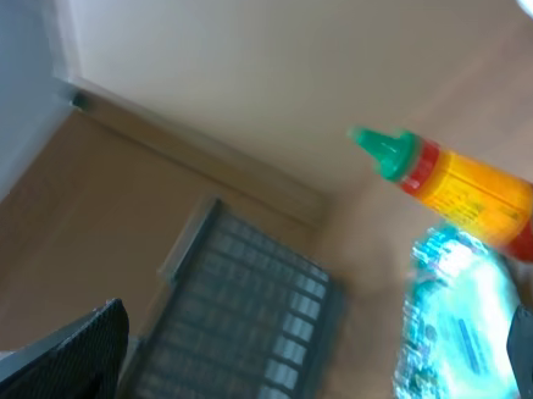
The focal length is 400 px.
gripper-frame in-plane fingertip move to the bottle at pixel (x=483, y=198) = Right by 118mm, down by 61mm.
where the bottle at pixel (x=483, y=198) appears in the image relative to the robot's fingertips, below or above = Above.
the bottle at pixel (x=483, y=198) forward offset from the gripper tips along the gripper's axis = 183mm.
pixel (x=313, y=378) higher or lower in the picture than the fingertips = Lower.
